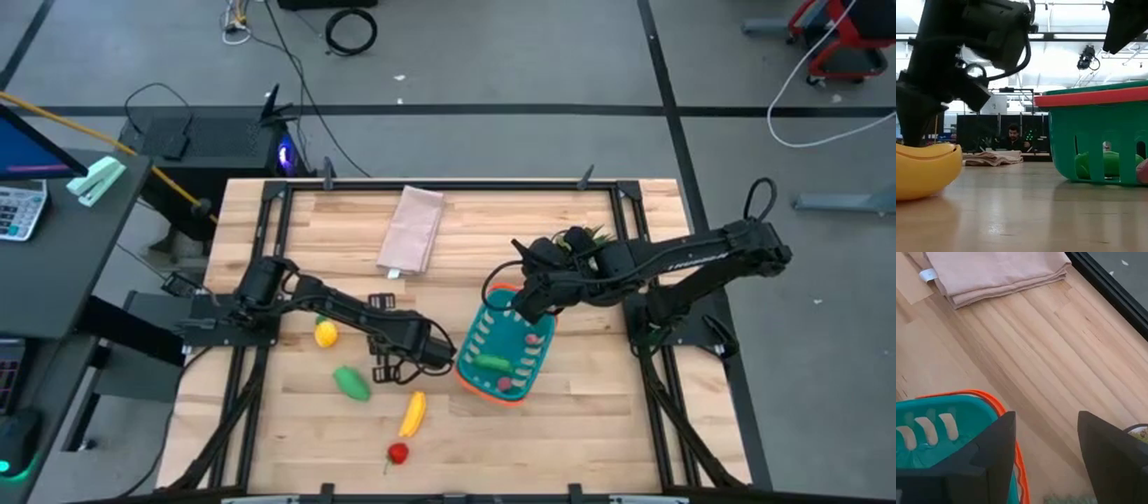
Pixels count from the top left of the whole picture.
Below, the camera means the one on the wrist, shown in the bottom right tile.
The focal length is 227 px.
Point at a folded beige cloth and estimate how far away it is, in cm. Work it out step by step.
Pixel: (995, 272)
Endpoints: (935, 280), (1059, 280)
Size in pixels = 1059 - 935 = 124 px
Actual size ≈ 21.7 cm
Distance from the camera = focal length · actual size / size in pixels = 227 · 21.7 / 124 = 39.7 cm
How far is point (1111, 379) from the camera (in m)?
0.38
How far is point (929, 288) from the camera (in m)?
0.37
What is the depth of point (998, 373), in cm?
34.3
